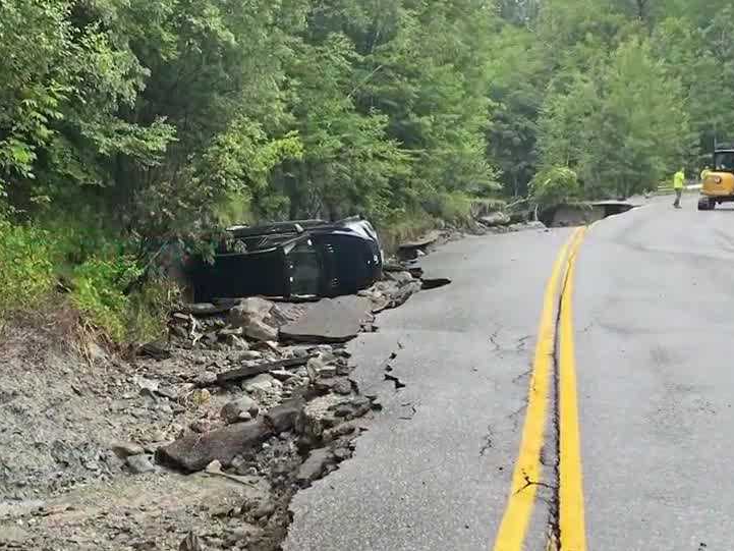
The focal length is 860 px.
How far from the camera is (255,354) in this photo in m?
9.92

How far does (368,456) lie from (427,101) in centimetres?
2179

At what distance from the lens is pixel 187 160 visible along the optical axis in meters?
11.3

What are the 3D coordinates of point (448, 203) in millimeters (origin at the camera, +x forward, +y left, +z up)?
(30794, -2929, 2598)

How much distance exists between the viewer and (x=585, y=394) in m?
6.74

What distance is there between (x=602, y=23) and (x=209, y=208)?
7193 centimetres

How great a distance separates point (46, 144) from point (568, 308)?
6563 mm

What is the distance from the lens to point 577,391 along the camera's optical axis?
22.5 ft

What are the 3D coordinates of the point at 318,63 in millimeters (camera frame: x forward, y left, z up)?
(19383, 1103, 4786)

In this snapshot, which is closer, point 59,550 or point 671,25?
point 59,550

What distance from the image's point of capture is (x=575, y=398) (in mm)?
6642

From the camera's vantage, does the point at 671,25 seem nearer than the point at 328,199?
No

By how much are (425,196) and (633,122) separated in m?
31.2

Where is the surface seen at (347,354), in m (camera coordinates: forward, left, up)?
(9.17, 0.21, -0.85)

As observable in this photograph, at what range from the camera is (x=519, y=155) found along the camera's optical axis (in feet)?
198

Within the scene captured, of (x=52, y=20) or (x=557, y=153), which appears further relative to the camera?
(x=557, y=153)

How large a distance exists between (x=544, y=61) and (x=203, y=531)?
68959 mm

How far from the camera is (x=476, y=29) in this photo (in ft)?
104

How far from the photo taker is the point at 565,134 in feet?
181

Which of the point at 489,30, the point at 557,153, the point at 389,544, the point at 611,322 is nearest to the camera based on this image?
the point at 389,544

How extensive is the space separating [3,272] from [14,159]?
117 centimetres

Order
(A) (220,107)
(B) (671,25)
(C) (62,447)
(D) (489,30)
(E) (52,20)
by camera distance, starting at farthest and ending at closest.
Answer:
(B) (671,25), (D) (489,30), (A) (220,107), (E) (52,20), (C) (62,447)

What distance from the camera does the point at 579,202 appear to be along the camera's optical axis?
49.7 meters
